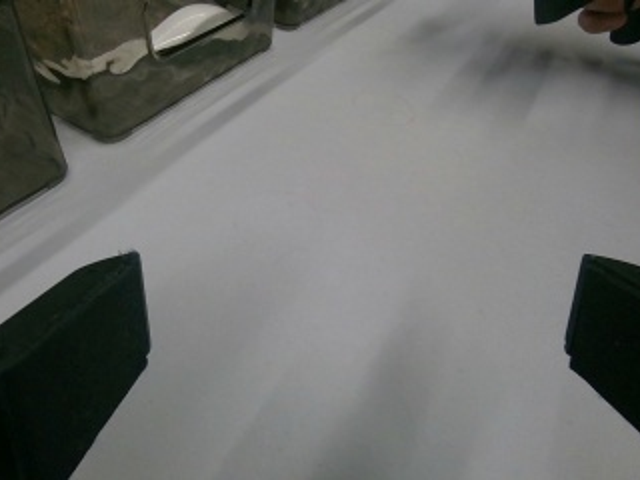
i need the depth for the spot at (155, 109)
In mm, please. 229 millimetres
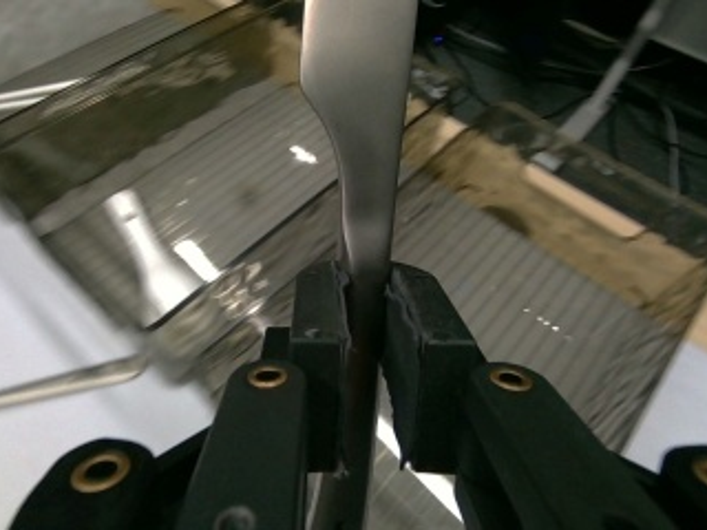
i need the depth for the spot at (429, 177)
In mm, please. 378 millimetres
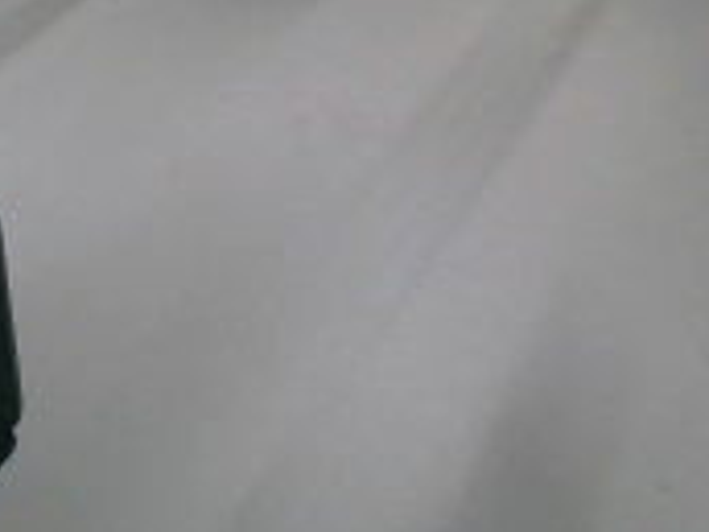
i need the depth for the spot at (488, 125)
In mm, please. 204 millimetres
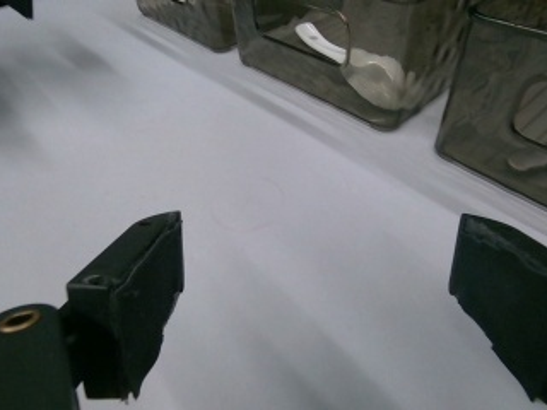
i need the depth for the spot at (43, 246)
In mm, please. 194 millimetres
